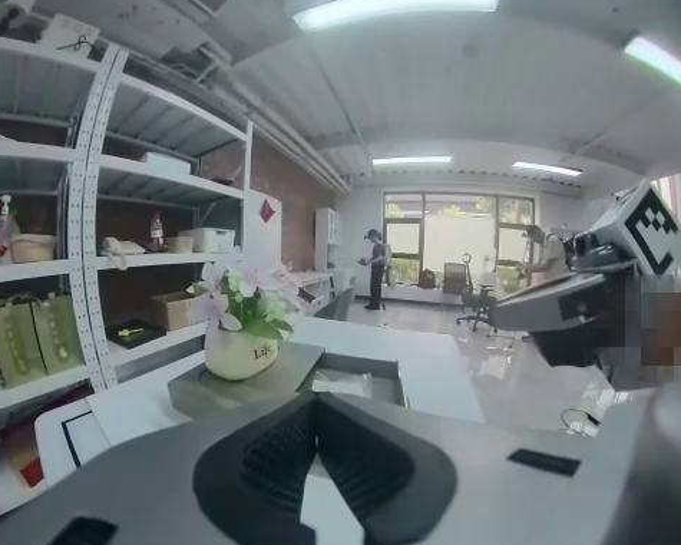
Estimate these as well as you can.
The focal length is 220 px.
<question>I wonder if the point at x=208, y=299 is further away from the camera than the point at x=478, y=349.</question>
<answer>No.</answer>
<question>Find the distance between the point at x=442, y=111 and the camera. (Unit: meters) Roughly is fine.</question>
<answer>2.4 meters.</answer>
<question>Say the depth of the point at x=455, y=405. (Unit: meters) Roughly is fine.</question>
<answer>0.3 meters.</answer>
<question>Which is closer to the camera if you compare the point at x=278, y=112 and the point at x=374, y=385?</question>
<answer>The point at x=374, y=385.</answer>
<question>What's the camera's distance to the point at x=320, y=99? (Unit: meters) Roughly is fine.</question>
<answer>2.3 meters.</answer>
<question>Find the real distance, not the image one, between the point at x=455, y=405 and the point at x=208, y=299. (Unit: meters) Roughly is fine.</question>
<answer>0.4 meters.</answer>
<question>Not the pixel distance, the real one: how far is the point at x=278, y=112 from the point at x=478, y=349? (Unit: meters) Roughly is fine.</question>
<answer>4.0 meters.</answer>
